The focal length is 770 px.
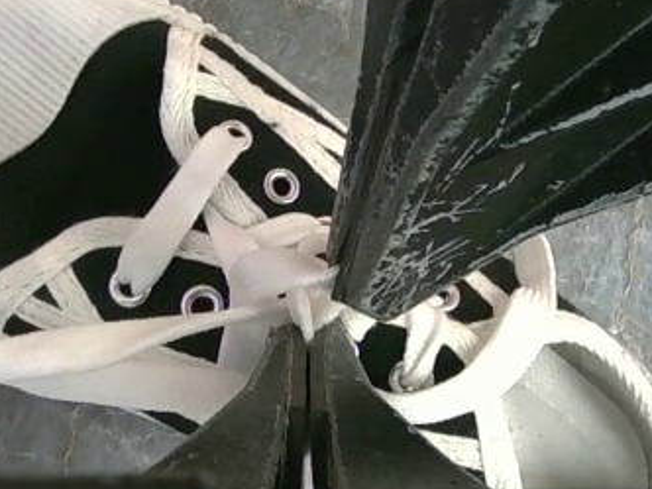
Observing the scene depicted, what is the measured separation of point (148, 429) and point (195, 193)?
0.257ft

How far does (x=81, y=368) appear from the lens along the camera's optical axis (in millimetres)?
141

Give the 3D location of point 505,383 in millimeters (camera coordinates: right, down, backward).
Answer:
(37, 29, -158)

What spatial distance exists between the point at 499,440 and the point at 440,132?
92mm

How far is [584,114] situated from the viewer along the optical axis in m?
0.091

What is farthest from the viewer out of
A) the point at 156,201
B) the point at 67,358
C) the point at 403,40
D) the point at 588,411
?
the point at 588,411

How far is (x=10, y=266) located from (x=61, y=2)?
0.061 metres

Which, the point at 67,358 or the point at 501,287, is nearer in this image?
the point at 67,358

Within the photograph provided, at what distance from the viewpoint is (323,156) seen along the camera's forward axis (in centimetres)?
18.3

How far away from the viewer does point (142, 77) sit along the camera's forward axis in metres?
0.177

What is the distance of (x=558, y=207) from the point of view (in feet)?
0.365

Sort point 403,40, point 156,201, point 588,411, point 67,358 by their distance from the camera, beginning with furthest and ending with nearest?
1. point 588,411
2. point 156,201
3. point 67,358
4. point 403,40

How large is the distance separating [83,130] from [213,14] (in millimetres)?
71

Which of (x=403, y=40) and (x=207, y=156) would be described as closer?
(x=403, y=40)

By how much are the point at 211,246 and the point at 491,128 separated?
0.087 m

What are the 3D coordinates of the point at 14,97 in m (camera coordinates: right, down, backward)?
(-0.068, -0.032, -0.168)

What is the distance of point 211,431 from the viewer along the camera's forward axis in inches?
3.70

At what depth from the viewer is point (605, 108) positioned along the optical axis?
90mm

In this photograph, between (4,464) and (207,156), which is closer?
(207,156)

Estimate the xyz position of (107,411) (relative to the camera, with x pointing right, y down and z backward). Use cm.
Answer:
(-5.9, 4.5, -20.7)

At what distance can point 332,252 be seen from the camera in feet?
0.396

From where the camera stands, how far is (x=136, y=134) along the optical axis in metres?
0.174

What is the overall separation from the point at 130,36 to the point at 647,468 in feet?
0.532
